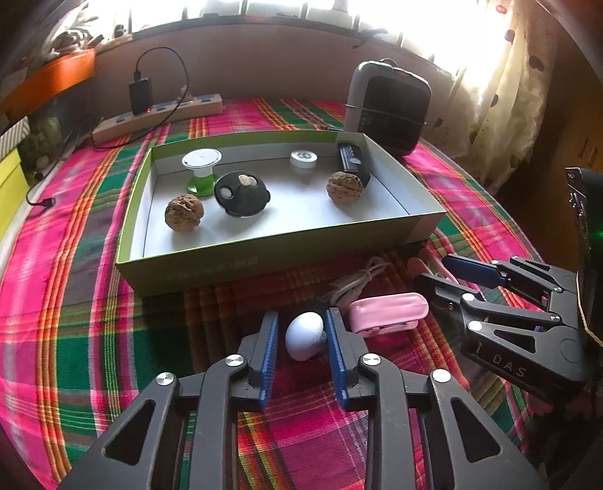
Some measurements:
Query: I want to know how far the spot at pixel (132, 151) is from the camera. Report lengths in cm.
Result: I'd say 23.6 centimetres.
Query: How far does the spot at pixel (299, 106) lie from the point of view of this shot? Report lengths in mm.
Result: About 421 millimetres from the camera.
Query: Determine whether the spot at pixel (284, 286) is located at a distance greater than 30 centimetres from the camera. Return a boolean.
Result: false
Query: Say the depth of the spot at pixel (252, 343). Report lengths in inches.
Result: Roughly 3.6 inches.
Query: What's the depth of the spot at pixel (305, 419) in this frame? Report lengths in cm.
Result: 9.7 centimetres from the camera.
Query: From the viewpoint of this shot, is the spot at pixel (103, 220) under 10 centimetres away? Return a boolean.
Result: false
